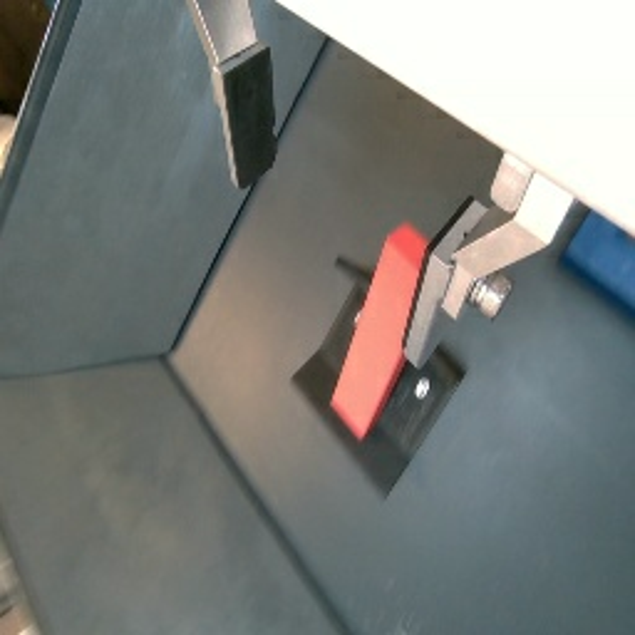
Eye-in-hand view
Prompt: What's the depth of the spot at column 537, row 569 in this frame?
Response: 31.7 cm

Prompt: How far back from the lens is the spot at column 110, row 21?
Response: 36.5 cm

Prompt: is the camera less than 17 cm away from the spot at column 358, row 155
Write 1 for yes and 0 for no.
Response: 0

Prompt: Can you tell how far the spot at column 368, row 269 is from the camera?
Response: 38.6 cm

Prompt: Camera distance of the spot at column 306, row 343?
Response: 41.2 cm

